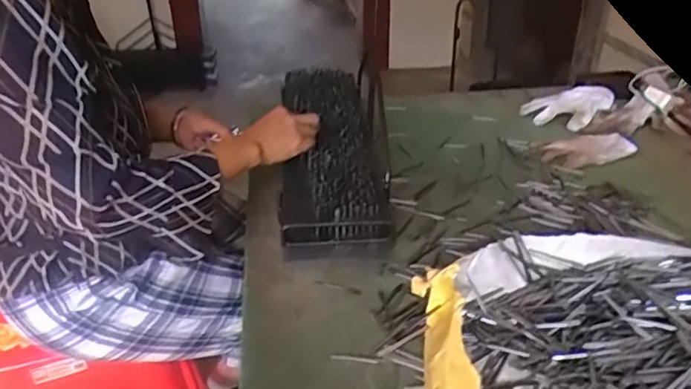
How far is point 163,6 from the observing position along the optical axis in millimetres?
2534

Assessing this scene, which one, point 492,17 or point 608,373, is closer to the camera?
point 608,373

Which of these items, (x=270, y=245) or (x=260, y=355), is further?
(x=270, y=245)

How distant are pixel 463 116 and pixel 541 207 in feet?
1.122

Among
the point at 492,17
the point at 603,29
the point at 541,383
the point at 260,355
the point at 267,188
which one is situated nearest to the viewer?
the point at 541,383

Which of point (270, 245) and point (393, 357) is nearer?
point (393, 357)

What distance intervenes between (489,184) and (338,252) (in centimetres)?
31.1

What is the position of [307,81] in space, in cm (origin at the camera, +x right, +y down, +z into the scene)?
(-7.5, -22.2, 114.3)

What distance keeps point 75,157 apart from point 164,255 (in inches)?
9.36

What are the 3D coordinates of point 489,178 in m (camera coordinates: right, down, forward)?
(0.238, -0.026, 0.968)

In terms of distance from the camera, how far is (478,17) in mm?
2527

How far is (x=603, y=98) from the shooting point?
1.143 meters

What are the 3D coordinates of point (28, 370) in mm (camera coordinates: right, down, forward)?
(-468, 259, 861)

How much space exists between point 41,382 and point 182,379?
0.903ft

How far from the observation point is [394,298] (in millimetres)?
734

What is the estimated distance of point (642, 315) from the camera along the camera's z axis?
0.634 meters

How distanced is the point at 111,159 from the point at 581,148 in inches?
31.33

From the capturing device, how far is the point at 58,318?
786 millimetres

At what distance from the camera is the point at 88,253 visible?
803 millimetres

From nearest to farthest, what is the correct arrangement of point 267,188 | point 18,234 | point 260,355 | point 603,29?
point 260,355 → point 18,234 → point 267,188 → point 603,29

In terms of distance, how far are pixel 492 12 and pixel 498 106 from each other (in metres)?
1.265

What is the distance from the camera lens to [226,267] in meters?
0.910

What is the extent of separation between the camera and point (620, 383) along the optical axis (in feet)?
1.950
